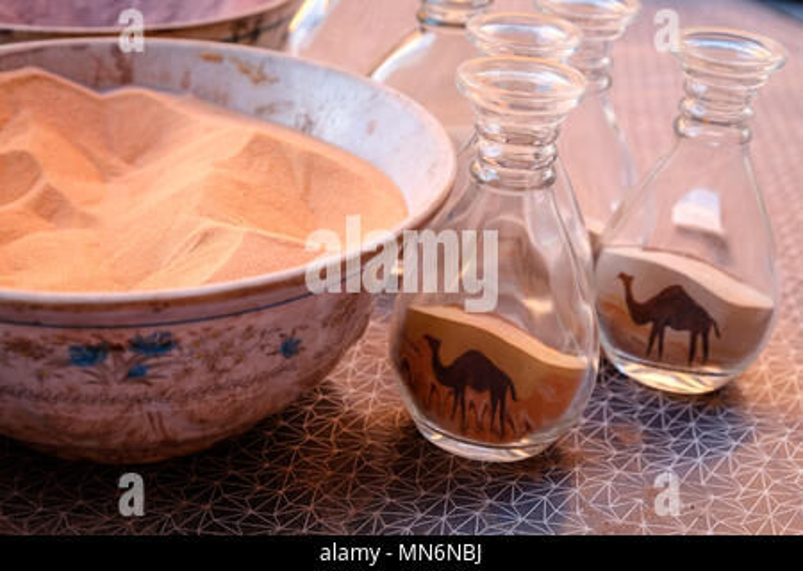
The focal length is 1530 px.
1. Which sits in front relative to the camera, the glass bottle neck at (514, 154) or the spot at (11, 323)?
The spot at (11, 323).
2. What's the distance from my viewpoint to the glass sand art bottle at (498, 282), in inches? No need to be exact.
18 in.
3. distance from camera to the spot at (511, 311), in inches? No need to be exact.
18 in.
